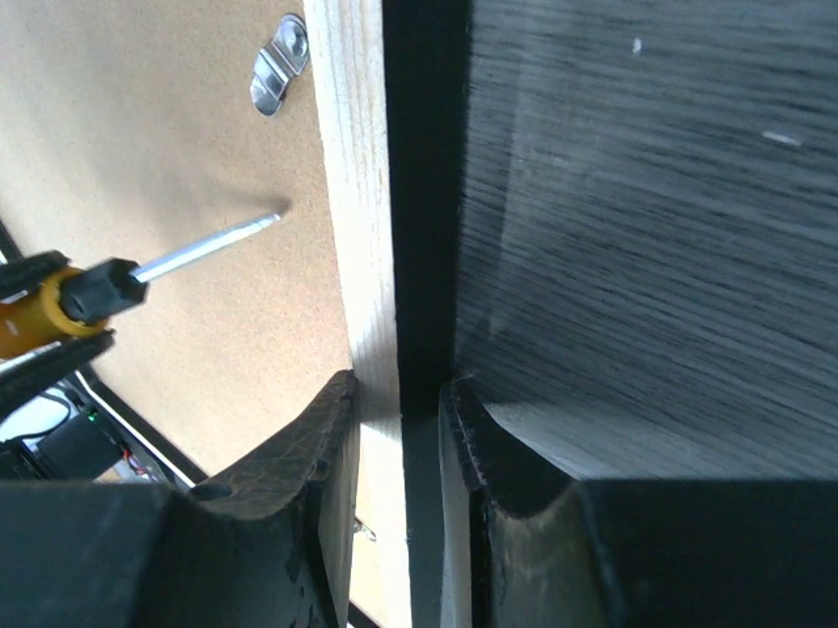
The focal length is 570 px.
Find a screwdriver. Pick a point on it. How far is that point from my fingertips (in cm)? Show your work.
Where the fingertips would meet: pixel (400, 389), depth ≈ 14.9 cm
Screwdriver: pixel (66, 310), depth ≈ 13.9 cm
Forward = object depth - fingertip depth = 13.9 - 14.9 = -1.0 cm
Right of the fingertips ≈ -8.3 cm
Down from the fingertips ≈ -2.1 cm
Straight-line distance = √(forward² + right² + down²) = √((-1.0)² + (-8.3)² + (-2.1)²) = 8.6 cm
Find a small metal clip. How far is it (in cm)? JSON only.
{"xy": [282, 58], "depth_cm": 10.2}
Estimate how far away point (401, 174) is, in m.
0.09
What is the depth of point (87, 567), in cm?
3.1
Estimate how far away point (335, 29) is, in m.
0.08
